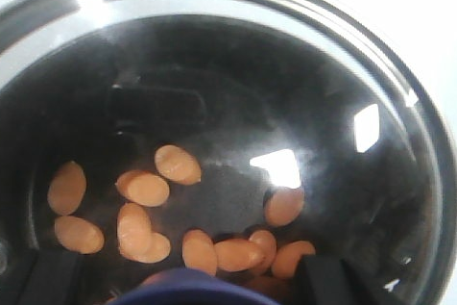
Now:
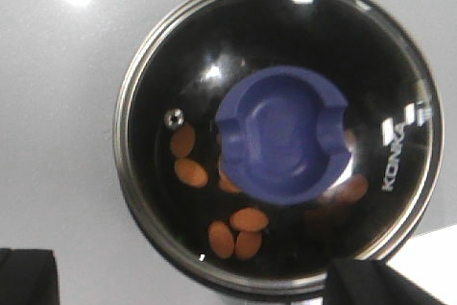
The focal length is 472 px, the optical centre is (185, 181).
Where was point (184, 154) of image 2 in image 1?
[71, 205]
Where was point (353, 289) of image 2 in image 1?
on the gripper
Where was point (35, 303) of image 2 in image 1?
on the gripper
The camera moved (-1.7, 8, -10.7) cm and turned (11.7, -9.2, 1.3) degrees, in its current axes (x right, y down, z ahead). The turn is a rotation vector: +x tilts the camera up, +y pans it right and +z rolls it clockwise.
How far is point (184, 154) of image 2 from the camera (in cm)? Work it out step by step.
Same point in image 1: (71, 205)
Lens distortion: small
Corrected for the turn = (71, 205) rotated by (-11.7, 9.2, -1.3) degrees = (148, 304)
Shift in y = 304 - 154 = 150 px
Pixels from centre = 304 - 181 = 123 px
Depth = (focal length * move down - pixels from centre * move ahead) / shift = (472 * 8 - 123 * (-10.7)) / 150 = (3776 - (-1316.1)) / 150 = 5092.1 / 150 = 33.9 cm
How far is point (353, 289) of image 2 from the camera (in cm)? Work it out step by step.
Same point in image 1: it moves with the camera, so can't triangulate
Depth: about 9.7 cm
